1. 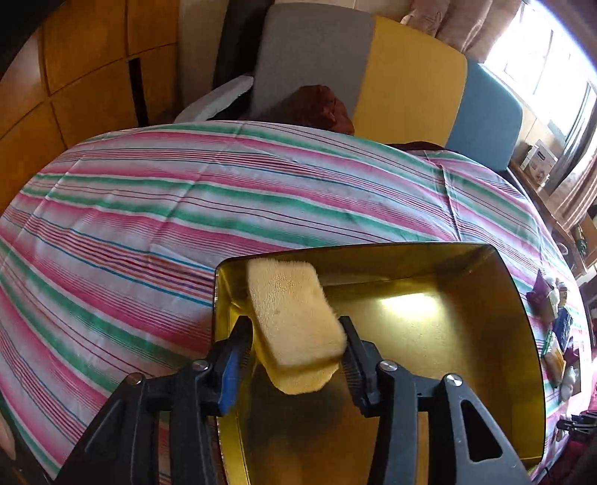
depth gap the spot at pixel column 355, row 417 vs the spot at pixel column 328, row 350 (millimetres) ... 36
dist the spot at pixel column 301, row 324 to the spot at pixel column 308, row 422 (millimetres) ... 86
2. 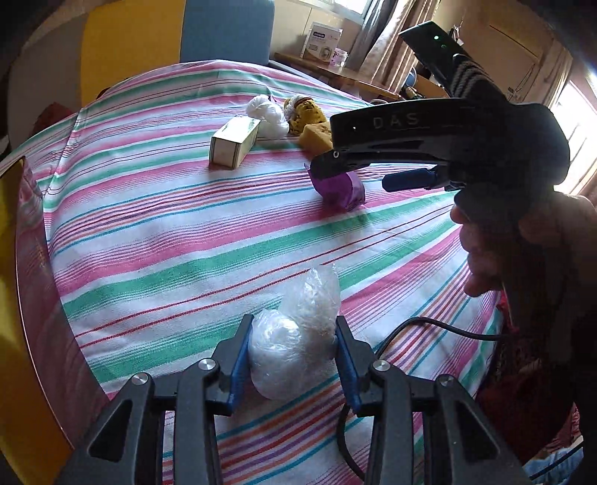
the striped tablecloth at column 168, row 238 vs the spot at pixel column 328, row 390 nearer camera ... spot at pixel column 328, row 390
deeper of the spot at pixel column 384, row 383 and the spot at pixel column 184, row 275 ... spot at pixel column 184, row 275
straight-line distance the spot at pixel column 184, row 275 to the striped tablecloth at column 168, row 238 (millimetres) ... 32
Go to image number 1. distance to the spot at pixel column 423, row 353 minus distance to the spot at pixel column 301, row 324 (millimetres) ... 55
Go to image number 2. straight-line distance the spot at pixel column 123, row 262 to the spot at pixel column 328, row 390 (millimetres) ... 150
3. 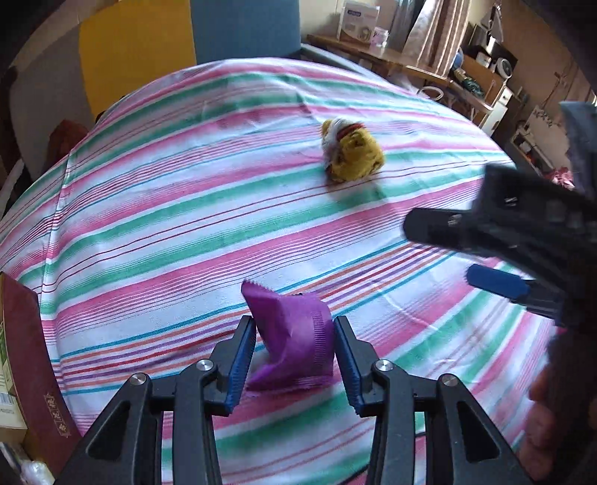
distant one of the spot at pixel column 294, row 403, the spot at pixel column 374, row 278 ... spot at pixel column 374, row 278
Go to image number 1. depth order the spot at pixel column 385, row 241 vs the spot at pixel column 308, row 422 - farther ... spot at pixel column 385, row 241
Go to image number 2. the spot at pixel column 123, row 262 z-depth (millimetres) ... 121
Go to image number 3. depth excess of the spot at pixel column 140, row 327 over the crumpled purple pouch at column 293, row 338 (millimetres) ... 21
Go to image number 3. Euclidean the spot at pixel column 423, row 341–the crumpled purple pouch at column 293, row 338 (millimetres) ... 104
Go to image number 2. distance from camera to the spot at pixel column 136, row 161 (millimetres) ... 178
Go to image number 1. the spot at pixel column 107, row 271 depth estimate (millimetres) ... 173
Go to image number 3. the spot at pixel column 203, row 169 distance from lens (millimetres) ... 198
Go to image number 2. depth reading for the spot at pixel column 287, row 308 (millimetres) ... 115
